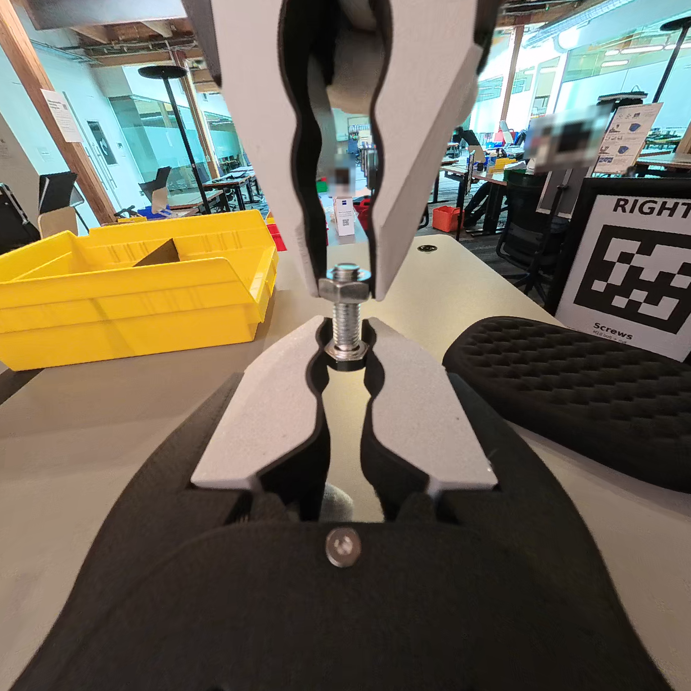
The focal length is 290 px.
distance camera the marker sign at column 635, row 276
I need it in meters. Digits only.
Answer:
0.483
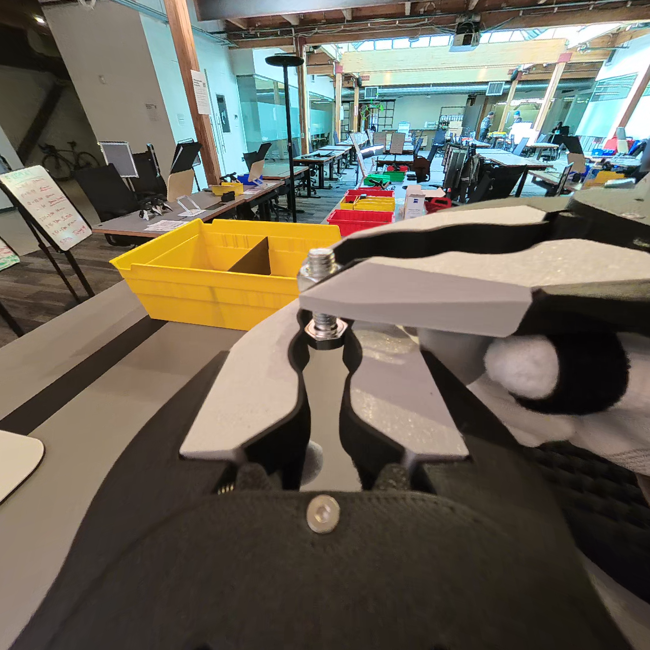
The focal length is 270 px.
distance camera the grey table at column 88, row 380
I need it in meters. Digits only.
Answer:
0.335
